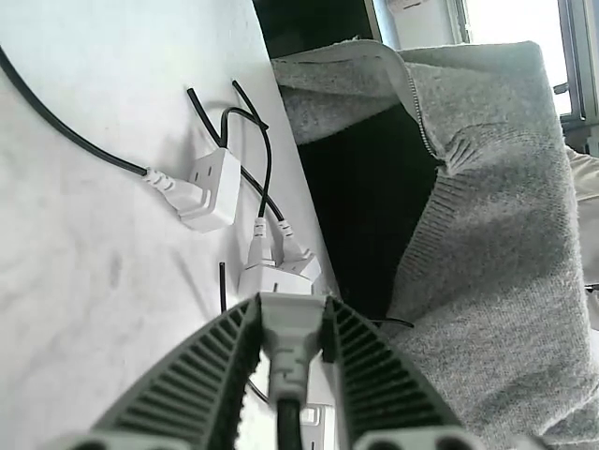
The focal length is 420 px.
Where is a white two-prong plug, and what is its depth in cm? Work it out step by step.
Pixel: (204, 201)
Endpoints: (192, 171), (208, 231)
Size in the image = sqrt((208 - 192)**2 + (231 - 171)**2) = 62 px
True size ~ 3.7 cm
Distance from the camera = focal length * true size / size in the image = 420 * 3.7 / 62 = 25.1 cm
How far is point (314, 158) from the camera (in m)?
0.445
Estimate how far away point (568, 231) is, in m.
0.339
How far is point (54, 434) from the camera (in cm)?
16.2
